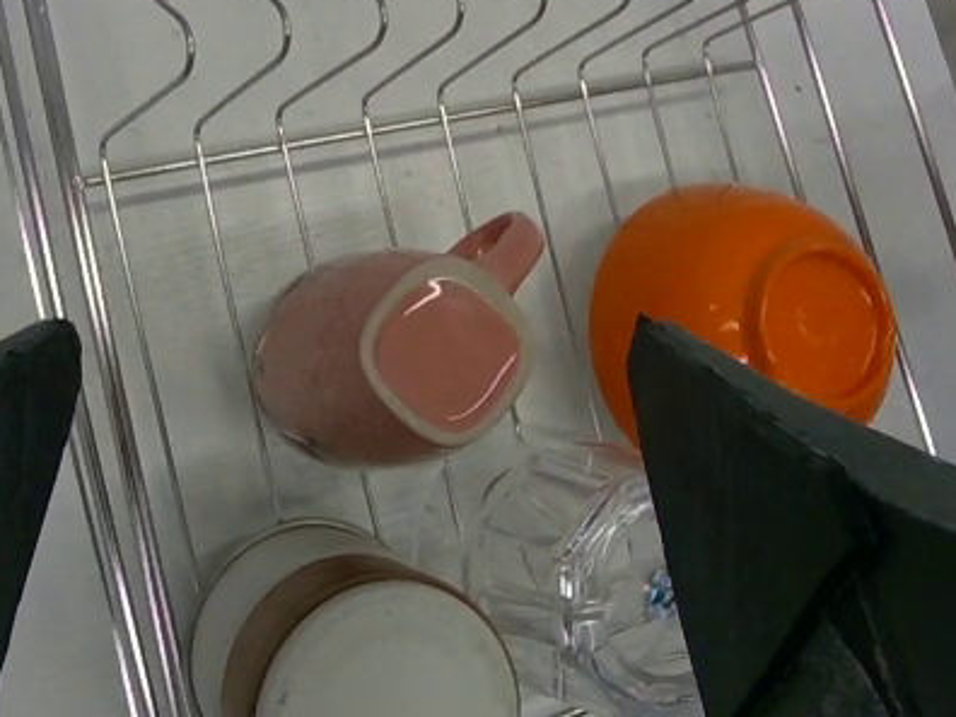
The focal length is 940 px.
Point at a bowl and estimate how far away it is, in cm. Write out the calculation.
Location: (749, 269)
Edges: (590, 321), (886, 293)
Size in the image = sqrt((886 - 590)^2 + (321 - 293)^2) = 297 px
Physical size ≈ 10.0 cm
Distance = focal length * physical size / size in the image = 940 * 10.0 / 297 = 31.6 cm
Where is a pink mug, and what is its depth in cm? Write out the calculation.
Location: (394, 353)
Edges: (383, 251), (437, 452)
Size in the image = sqrt((437 - 383)^2 + (452 - 251)^2) = 208 px
Physical size ≈ 5.4 cm
Distance = focal length * physical size / size in the image = 940 * 5.4 / 208 = 24.4 cm
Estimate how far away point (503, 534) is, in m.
0.270
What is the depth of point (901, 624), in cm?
7.2
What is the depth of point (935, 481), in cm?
8.4
